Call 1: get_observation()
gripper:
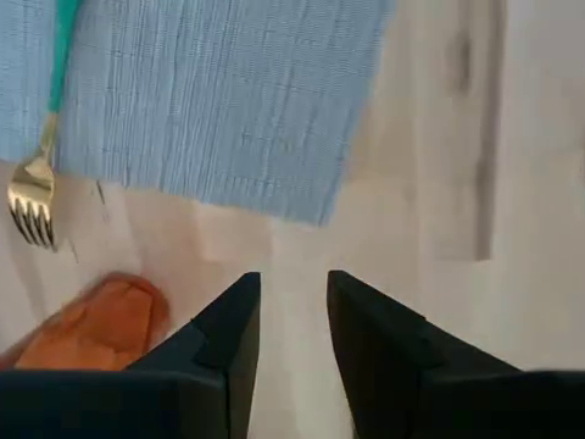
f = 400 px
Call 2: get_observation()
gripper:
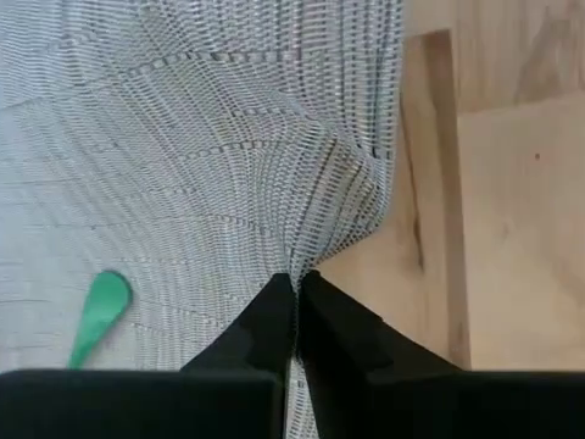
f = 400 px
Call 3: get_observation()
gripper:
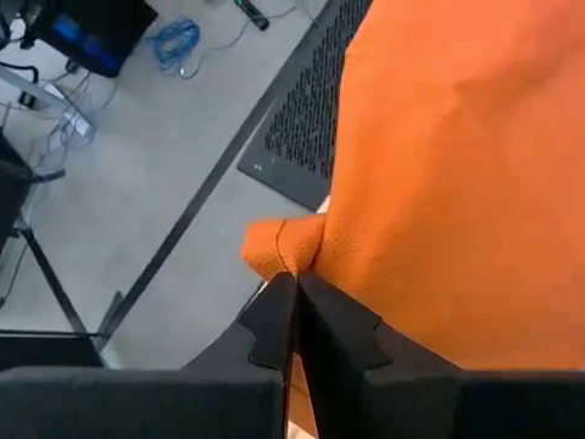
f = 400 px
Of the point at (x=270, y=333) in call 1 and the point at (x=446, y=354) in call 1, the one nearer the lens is the point at (x=446, y=354) in call 1.
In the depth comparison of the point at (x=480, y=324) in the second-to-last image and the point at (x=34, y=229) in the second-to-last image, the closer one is the point at (x=480, y=324) in the second-to-last image.
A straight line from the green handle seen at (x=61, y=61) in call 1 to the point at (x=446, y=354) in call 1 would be 232 millimeters long.
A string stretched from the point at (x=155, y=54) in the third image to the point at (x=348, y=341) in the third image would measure 2305 millimeters.
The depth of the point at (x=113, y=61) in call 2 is 173 millimeters.
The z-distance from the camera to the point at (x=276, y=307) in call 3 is 81 millimeters.
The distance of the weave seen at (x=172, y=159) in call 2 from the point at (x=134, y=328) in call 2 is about 103 millimeters.
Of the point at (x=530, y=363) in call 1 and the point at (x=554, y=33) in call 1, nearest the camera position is the point at (x=554, y=33) in call 1.
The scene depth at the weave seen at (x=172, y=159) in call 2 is 187 millimeters.
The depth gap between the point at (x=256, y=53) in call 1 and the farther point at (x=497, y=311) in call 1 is 52 millimeters.
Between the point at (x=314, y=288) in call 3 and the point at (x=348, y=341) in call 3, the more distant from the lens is the point at (x=314, y=288) in call 3.
